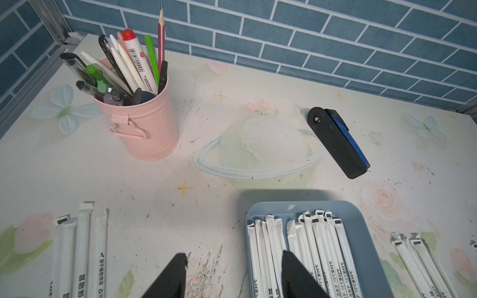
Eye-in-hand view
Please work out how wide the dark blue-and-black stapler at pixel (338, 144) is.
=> Roughly 54 millimetres
